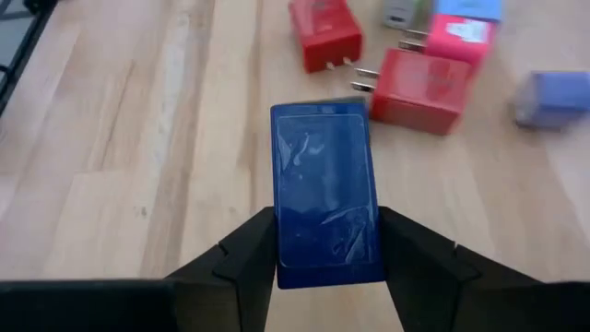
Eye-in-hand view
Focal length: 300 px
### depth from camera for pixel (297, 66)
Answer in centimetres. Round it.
around 24 cm

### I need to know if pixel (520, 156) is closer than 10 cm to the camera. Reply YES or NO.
NO

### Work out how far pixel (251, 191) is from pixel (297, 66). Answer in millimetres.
around 109 mm

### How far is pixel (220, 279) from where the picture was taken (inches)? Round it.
around 2 in

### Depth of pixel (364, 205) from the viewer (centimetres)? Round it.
around 9 cm

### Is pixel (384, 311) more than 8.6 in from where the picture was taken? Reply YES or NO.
NO

